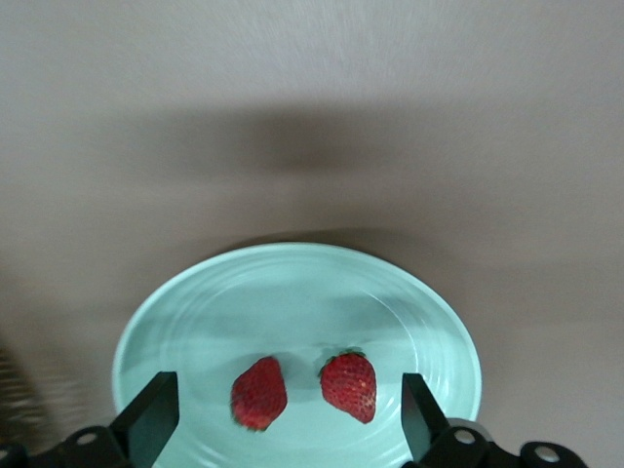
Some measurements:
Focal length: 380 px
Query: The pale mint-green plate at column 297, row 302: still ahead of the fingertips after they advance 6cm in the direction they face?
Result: Nope.
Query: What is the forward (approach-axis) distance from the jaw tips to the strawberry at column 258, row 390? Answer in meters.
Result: 0.037m.
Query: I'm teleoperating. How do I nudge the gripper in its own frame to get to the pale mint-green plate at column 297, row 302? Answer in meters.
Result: 0.001m to the right, 0.024m up and 0.041m forward.
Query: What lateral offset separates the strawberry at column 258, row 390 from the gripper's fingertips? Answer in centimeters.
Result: 2.0cm to the left.
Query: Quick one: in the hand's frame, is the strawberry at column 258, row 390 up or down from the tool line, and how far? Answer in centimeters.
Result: 2.3cm down.
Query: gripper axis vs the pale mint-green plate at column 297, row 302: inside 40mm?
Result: Yep.
